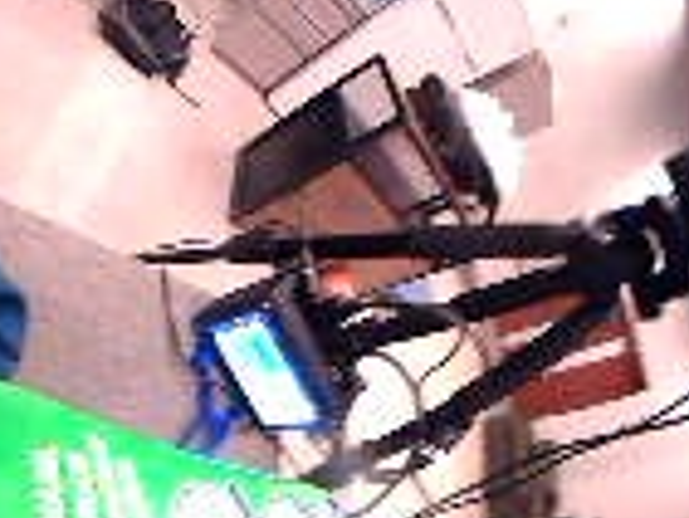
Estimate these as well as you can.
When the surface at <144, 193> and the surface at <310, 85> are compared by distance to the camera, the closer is the surface at <144, 193>.
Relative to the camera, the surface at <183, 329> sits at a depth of 30.0 cm.
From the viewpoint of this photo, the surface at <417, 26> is 171.4 cm away.
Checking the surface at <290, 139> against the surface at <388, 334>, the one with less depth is the surface at <388, 334>.
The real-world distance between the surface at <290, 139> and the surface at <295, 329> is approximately 112.0 cm.
